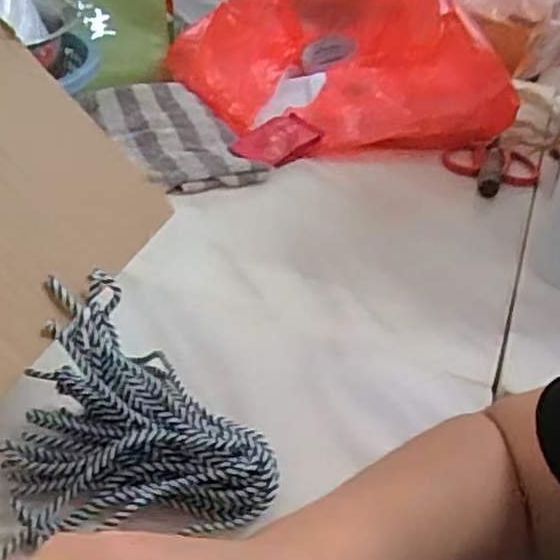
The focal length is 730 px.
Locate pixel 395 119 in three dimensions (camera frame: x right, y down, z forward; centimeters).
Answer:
(14.4, -20.1, 92.2)

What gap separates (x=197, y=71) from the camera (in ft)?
3.046

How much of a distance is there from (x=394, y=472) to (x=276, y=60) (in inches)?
29.70

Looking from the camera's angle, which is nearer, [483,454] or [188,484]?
[483,454]

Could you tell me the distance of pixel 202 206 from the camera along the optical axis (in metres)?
0.743

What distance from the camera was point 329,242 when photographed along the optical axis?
726mm

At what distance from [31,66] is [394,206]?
457 millimetres

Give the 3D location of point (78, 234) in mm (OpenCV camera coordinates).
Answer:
(-119, -27, 428)

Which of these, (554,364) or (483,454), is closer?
(483,454)

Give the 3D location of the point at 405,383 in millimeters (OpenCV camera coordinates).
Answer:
(96, 79, 565)

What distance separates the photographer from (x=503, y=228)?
0.792m

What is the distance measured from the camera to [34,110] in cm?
44.5

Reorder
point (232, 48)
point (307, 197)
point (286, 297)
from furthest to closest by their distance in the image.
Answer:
point (232, 48) → point (307, 197) → point (286, 297)

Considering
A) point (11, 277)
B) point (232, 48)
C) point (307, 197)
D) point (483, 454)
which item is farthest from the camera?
point (232, 48)

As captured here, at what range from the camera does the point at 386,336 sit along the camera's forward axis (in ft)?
2.006

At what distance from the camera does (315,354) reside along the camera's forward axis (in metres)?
0.576

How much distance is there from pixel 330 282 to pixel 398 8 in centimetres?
50.7

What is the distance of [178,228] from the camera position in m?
0.682

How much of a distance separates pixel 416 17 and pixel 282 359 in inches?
23.74

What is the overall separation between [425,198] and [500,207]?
0.083m

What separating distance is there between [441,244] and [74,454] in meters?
0.451

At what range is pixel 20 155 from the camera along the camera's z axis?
423 millimetres

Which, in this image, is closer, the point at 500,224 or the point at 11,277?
the point at 11,277
